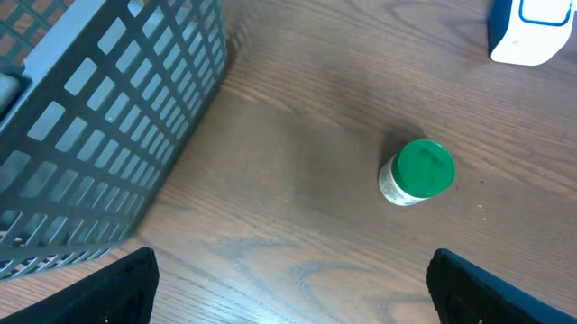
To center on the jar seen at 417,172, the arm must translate right.
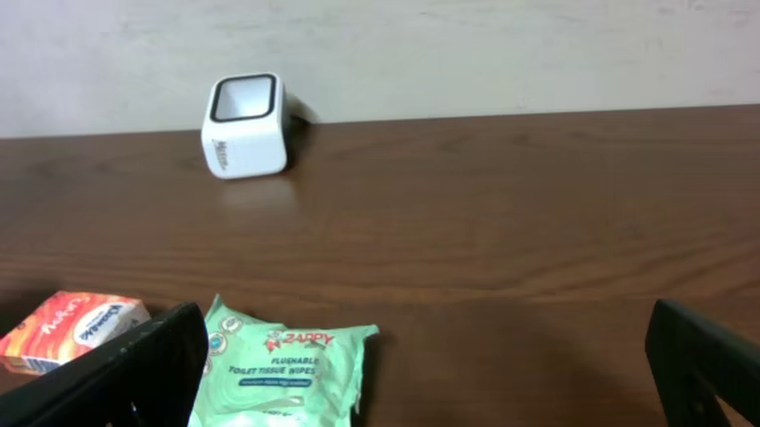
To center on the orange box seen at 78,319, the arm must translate left.
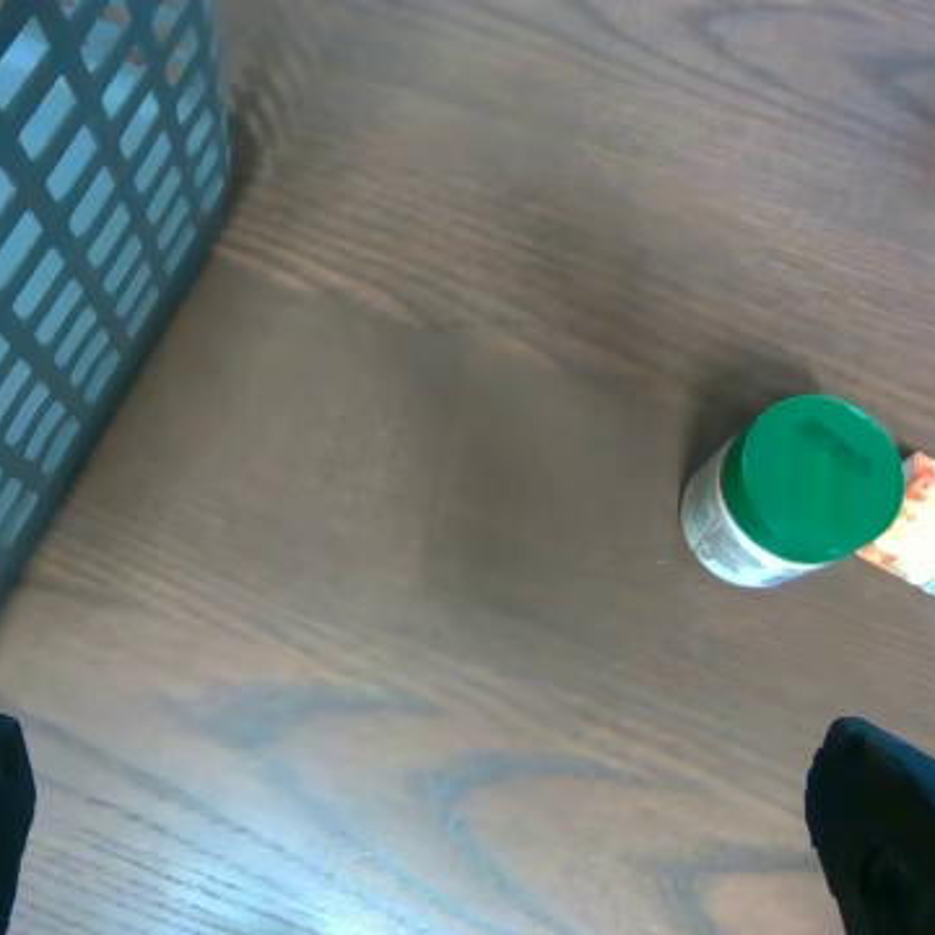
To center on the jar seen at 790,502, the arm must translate right.
